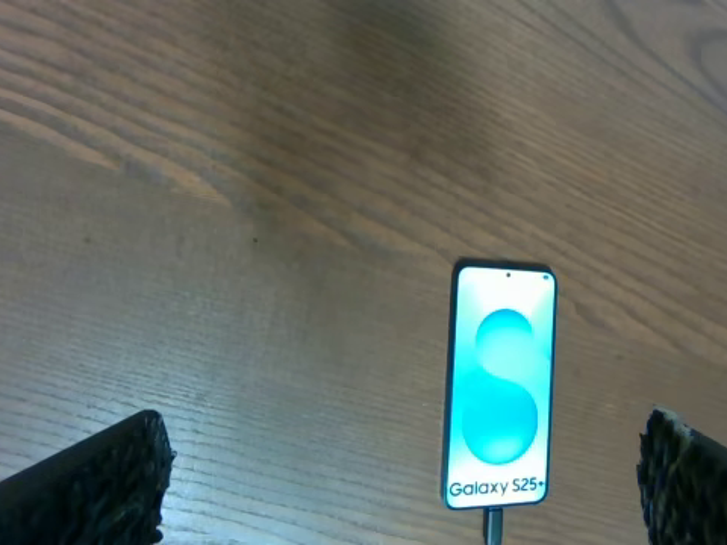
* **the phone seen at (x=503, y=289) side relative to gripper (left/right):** right
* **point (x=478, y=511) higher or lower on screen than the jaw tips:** lower
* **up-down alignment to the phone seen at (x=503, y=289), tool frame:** down: 0.080 m
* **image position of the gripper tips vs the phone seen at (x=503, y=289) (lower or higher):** lower
